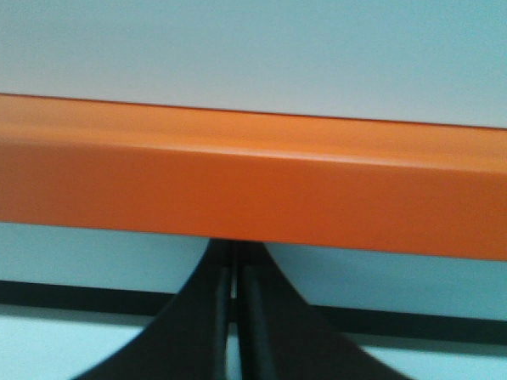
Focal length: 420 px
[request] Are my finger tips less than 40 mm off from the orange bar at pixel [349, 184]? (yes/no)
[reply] no
